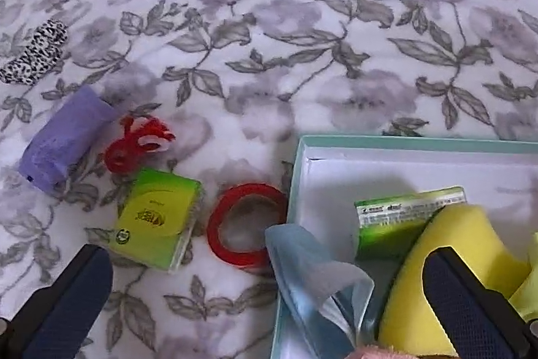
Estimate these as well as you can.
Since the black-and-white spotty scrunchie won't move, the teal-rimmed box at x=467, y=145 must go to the left in the image to meet it.
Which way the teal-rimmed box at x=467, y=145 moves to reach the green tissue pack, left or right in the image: left.
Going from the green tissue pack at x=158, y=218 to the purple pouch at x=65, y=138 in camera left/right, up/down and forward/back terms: 4 inches to the left, 2 inches up and 1 inch forward.
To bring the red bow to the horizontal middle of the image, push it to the right.
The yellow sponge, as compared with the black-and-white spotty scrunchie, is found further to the right in the image.
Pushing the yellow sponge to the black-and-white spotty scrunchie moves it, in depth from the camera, farther
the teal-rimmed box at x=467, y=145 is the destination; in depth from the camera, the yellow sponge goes farther
